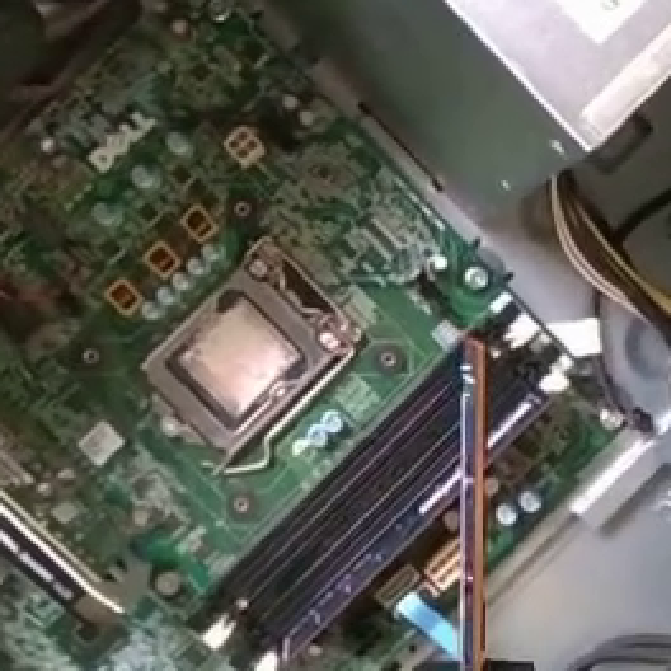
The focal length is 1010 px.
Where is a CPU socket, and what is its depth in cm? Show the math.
Location: (265, 344)
Endpoints: (181, 419), (317, 288)
Apparent size = sqrt((317 - 181)^2 + (419 - 288)^2) = 189 px
Real size ≈ 6.7 cm
Distance from the camera = focal length * real size / apparent size = 1010 * 6.7 / 189 = 35.8 cm
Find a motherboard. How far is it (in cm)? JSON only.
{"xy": [113, 420], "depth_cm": 35.9}
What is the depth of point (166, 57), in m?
0.353
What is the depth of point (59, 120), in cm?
35.2
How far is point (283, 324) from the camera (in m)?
0.357
